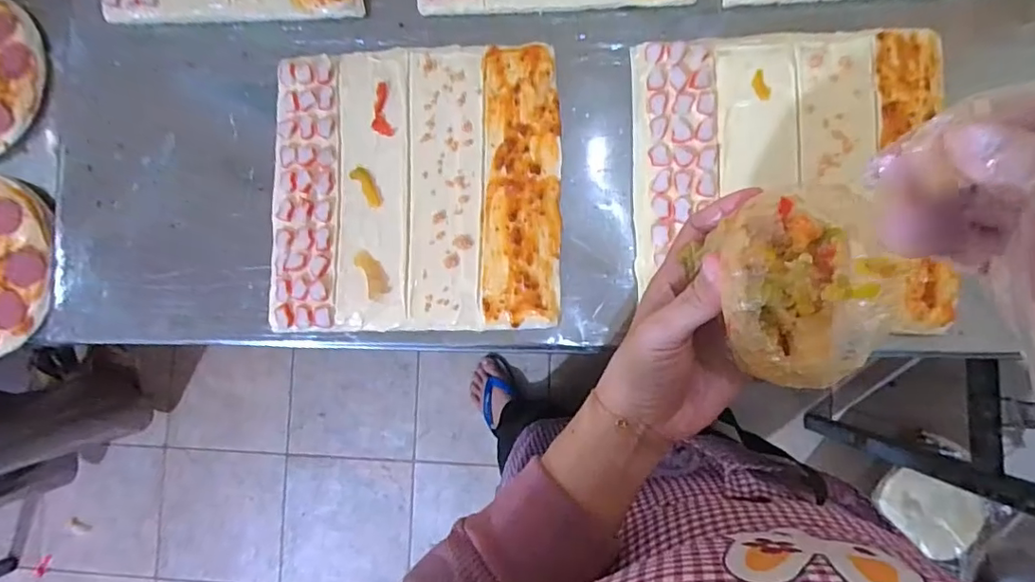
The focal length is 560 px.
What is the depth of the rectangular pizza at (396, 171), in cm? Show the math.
Edges: (272, 187), (561, 187)
Real span ≈ 25.6 cm
Span in pixels = 561 - 272 = 289 px
Distance from the camera = focal length · real span / span in pixels = 560 · 25.6 / 289 = 49.6 cm
